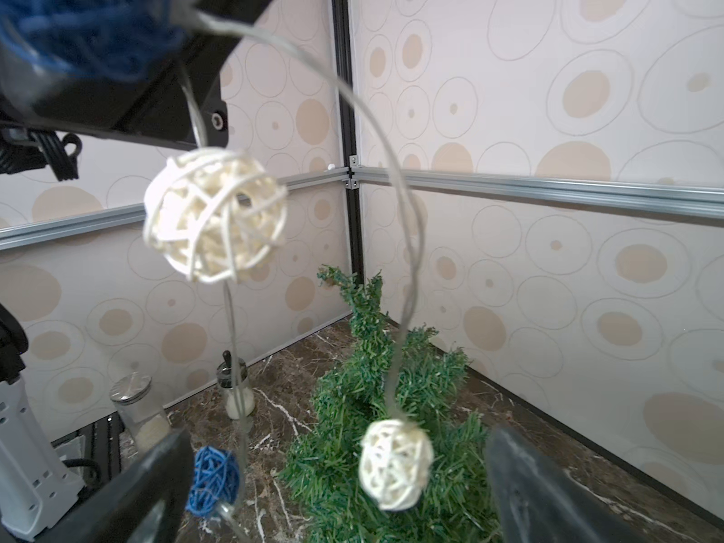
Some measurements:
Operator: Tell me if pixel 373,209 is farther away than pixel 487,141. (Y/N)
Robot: Y.
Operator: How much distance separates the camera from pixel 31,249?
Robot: Approximately 50.6 centimetres.
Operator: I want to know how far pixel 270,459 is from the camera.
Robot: Estimated at 56.8 centimetres.
